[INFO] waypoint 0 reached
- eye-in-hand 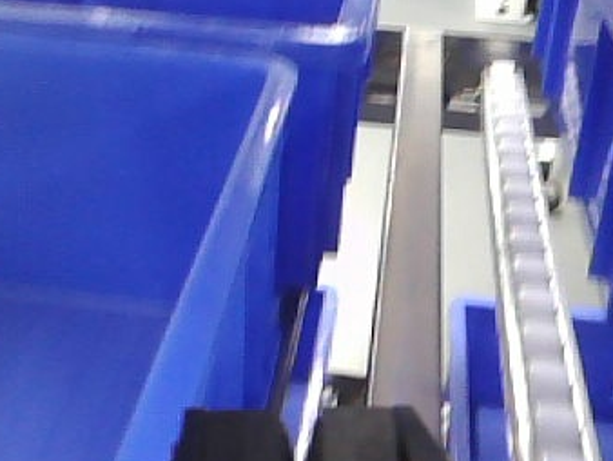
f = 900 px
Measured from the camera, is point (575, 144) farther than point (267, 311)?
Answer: Yes
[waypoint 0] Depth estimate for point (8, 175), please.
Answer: Looks like 0.500 m.
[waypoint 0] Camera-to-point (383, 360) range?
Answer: Roughly 0.471 m.
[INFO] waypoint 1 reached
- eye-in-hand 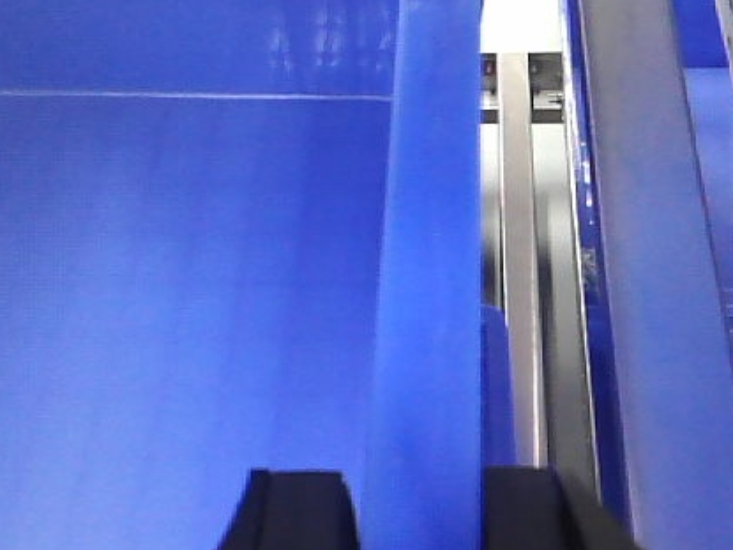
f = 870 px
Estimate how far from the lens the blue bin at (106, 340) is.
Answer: About 0.304 m from the camera.
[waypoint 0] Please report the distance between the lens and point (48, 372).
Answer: Looks like 0.481 m.
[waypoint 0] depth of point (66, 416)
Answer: It's roughly 0.454 m from the lens.
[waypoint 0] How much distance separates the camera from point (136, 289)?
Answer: Its depth is about 0.520 m.
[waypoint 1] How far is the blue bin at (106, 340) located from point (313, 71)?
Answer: Roughly 0.126 m.
